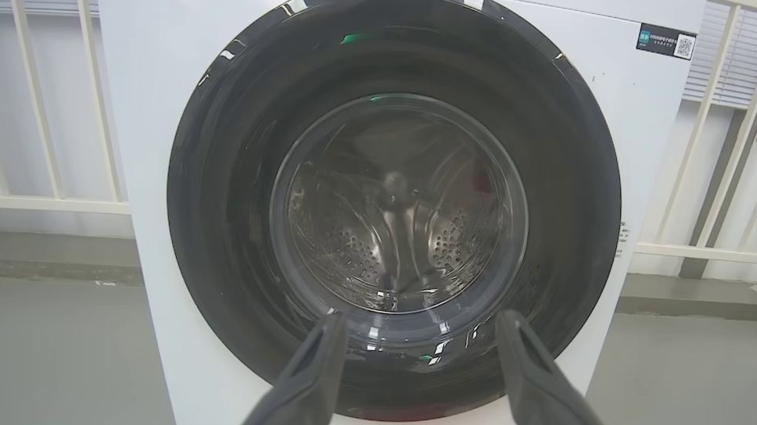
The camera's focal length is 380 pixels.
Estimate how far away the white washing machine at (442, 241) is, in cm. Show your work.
True span ≈ 57.2 cm
Edge pixels: (138, 241), (633, 241)
Span in the image = 633 - 138 = 495 px
Distance = focal length × true span / span in the image = 380 × 57.2 / 495 = 43.9 cm
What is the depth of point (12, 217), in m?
1.127
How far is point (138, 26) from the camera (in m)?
0.332
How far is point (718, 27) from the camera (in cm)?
103.8
